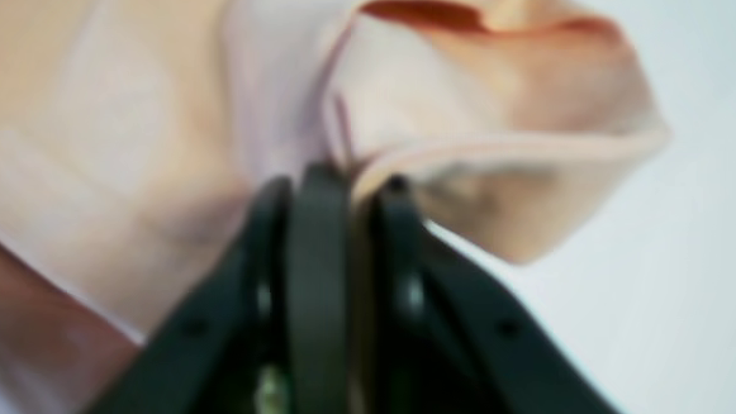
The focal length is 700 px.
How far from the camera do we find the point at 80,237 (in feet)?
0.544

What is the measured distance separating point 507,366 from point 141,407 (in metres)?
0.040

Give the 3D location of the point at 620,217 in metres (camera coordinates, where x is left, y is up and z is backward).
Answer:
(-0.100, -0.005, -0.278)

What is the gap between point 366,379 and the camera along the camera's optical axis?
9.8 centimetres

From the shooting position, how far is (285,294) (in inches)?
3.76

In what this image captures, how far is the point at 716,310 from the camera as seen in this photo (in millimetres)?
305

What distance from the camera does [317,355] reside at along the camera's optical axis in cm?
9.3

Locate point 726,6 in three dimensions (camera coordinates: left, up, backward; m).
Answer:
(-0.147, 0.081, -0.295)

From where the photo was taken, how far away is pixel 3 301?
0.164 metres

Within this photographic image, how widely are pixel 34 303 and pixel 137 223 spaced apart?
0.033 metres

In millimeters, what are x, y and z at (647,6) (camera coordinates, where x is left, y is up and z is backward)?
(-109, 77, -279)

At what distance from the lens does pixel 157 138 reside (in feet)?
0.548

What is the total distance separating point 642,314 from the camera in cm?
28.7

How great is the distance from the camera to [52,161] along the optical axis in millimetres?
168
